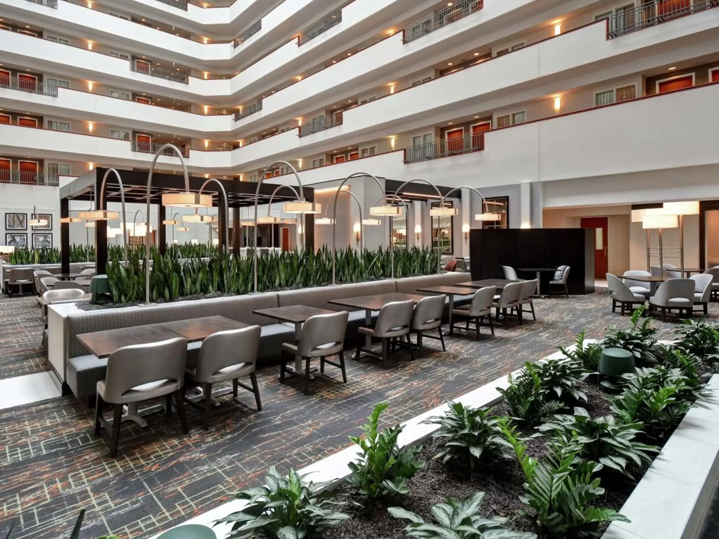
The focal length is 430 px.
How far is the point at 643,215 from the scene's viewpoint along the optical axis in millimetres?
8452

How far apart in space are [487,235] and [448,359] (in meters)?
7.56

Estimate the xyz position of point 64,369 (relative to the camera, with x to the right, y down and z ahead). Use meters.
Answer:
(-3.01, 1.02, 4.27)

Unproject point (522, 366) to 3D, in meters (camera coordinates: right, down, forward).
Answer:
(1.85, 1.11, 4.94)

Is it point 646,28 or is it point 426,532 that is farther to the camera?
point 646,28

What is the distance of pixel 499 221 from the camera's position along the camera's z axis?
47.1 ft

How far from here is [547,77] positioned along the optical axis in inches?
508

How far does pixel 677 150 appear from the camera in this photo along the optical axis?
10.5 m

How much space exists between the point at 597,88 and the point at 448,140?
464cm

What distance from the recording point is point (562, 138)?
40.5 ft

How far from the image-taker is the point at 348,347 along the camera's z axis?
6291 millimetres

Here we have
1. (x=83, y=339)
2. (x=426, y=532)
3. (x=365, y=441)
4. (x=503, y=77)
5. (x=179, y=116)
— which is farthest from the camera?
(x=179, y=116)

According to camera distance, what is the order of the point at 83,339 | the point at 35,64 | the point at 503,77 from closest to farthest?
the point at 83,339, the point at 503,77, the point at 35,64

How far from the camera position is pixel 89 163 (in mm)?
21038

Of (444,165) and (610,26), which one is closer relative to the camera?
(610,26)

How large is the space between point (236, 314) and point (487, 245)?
8.81m

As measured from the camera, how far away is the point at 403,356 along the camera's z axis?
5.77m

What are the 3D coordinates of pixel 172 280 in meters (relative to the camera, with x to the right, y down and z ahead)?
(-2.38, 0.15, 5.38)

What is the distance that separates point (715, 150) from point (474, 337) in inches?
308

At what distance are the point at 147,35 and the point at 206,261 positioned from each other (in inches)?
828

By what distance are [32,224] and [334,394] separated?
1250cm

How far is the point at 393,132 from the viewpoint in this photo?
17.9m

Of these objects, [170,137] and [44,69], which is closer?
[44,69]
